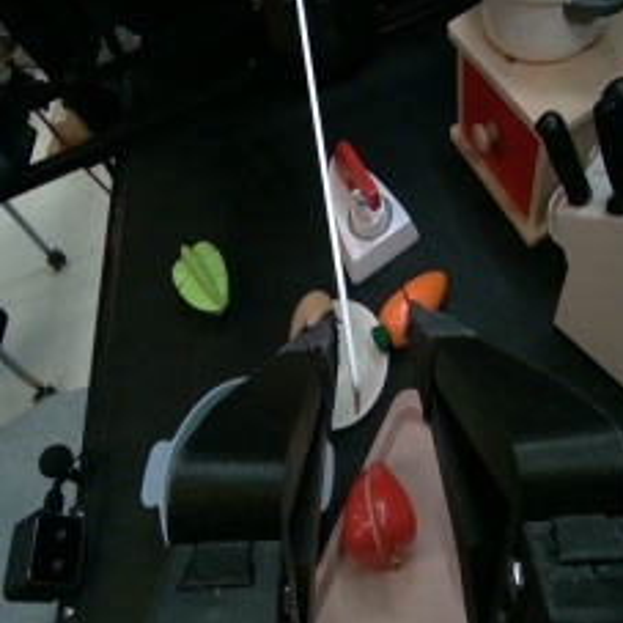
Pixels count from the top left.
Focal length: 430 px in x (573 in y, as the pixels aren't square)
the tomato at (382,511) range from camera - 11.7 in
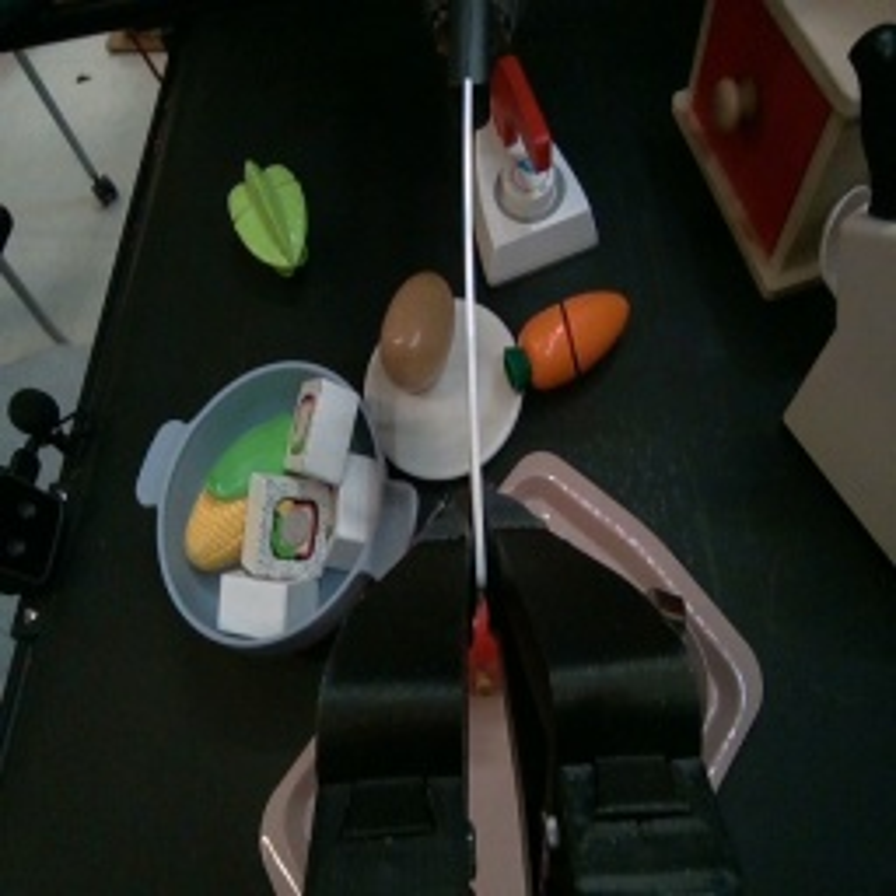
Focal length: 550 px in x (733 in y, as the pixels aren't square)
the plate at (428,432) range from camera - 13.2 in
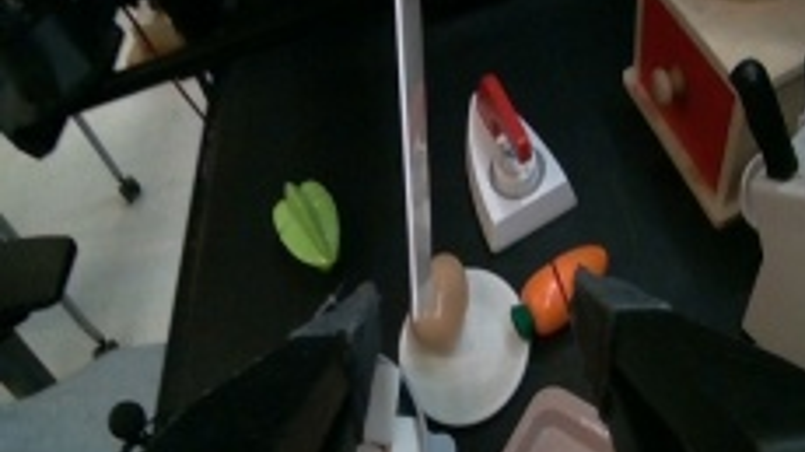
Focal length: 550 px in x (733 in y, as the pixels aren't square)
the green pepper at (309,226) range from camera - 18.5 in
